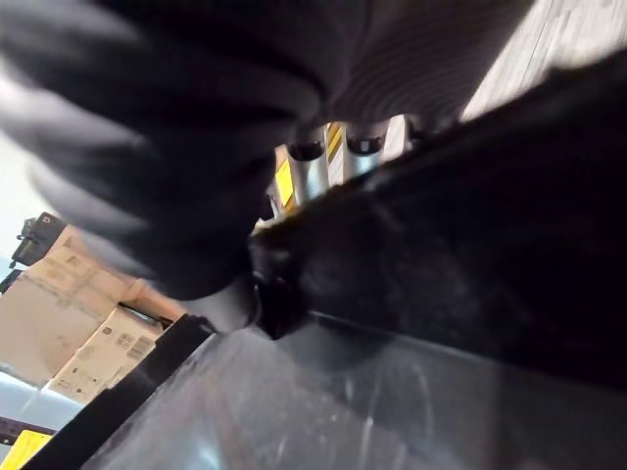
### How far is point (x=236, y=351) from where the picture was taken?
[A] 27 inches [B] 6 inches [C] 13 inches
B

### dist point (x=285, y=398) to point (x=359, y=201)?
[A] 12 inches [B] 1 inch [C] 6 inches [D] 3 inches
D

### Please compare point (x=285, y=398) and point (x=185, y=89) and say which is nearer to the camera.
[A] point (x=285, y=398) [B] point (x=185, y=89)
B

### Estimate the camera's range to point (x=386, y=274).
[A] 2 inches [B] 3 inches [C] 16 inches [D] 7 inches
B

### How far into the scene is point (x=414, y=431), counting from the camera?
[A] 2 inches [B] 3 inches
B

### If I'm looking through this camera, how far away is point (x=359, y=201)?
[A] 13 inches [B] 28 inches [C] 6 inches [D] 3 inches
D

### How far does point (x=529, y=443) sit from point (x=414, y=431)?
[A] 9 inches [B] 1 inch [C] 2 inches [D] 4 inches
B

